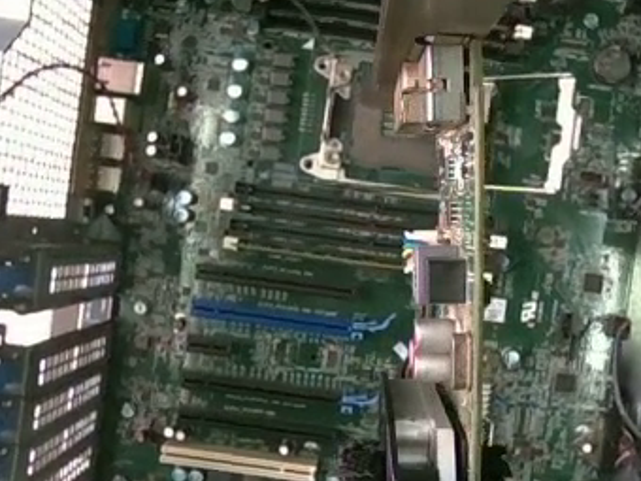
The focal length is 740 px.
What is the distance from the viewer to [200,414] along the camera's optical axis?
0.419m

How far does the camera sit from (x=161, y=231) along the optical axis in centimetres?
42.5

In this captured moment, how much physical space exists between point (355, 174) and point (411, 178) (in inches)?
1.25

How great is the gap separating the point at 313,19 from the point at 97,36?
0.115 metres

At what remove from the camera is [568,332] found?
404mm

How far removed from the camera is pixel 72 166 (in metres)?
0.389

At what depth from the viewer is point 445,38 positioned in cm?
13.2

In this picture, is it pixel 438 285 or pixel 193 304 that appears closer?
pixel 438 285

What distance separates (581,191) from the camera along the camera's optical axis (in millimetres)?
407

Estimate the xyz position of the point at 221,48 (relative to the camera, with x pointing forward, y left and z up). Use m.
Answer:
(0.422, 0.054, 0.107)

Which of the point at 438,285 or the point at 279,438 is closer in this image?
the point at 438,285

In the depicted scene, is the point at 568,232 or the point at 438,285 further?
the point at 568,232

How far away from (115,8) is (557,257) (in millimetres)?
279

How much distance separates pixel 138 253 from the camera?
0.425 m

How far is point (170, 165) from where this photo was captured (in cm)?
42.2

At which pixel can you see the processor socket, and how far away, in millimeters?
[368,104], 414 millimeters

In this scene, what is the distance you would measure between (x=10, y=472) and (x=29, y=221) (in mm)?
110

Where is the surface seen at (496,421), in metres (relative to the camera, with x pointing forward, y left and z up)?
(0.412, -0.100, -0.102)
